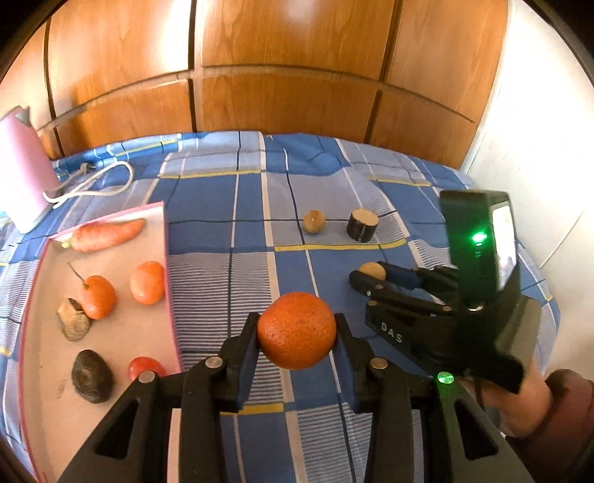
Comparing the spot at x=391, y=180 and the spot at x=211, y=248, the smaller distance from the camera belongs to the spot at x=211, y=248.
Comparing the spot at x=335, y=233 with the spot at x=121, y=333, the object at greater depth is the spot at x=335, y=233.
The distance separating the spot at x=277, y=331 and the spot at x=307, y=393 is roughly four inches.
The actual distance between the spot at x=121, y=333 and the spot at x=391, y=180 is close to eighteen inches.
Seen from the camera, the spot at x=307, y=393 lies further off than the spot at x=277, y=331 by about two inches.
